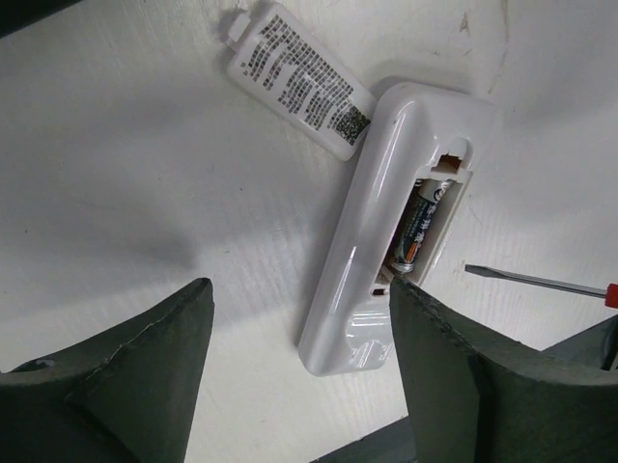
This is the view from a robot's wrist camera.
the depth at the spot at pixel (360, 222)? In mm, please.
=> 146 millimetres.
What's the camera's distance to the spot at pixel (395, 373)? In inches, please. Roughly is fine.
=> 9 inches.
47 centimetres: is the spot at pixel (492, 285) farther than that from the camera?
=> Nope.
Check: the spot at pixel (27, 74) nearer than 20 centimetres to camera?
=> Yep.
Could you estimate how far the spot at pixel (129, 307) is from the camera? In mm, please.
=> 148 millimetres.
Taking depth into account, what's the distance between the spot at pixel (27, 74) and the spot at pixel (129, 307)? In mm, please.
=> 81 millimetres.
